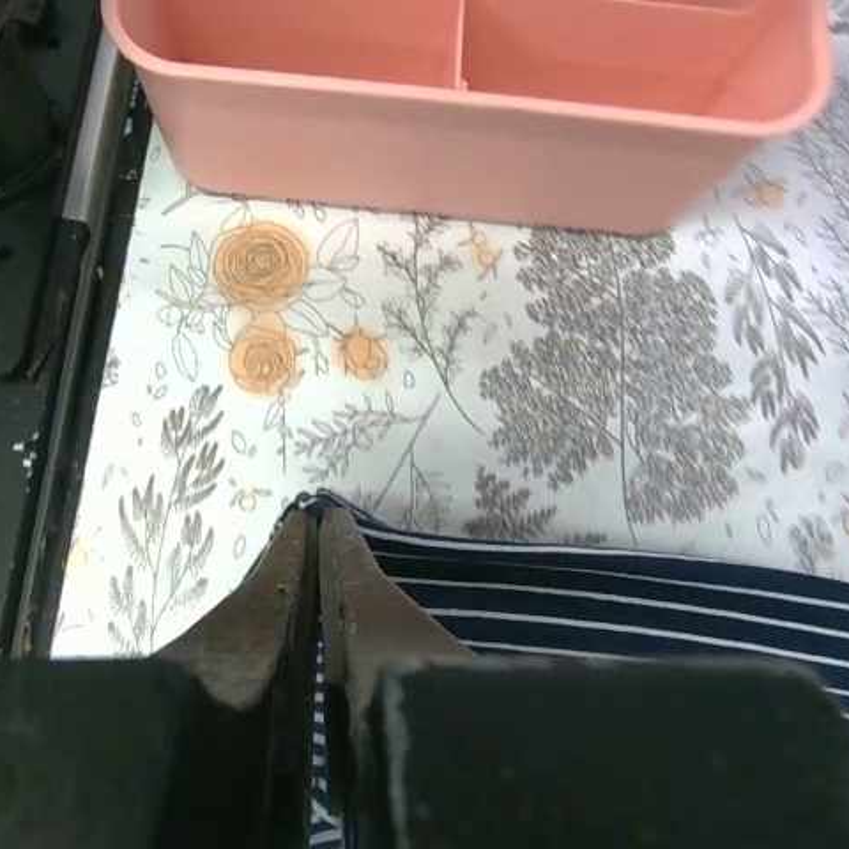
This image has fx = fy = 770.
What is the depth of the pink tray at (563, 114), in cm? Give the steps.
Real size ≈ 21.4 cm
Opposite edges: (158, 116), (812, 116)
Size in pixels = 812 − 158 = 654 px
Distance = focal length × real size / size in pixels = 770 × 21.4 / 654 = 25.2 cm
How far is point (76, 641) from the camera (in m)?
0.273
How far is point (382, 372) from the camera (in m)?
0.302
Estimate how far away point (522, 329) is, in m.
0.309
